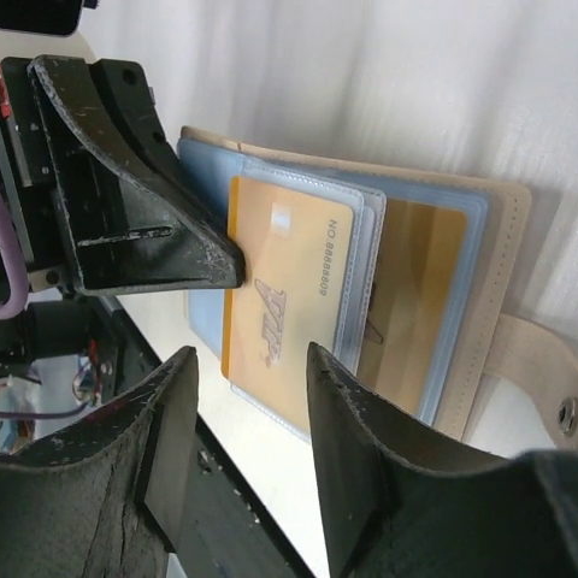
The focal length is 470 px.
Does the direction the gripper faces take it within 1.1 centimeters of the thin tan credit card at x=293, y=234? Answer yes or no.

No

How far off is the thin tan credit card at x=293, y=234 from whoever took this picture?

The camera is 15.5 centimeters from the thin tan credit card at x=293, y=234.

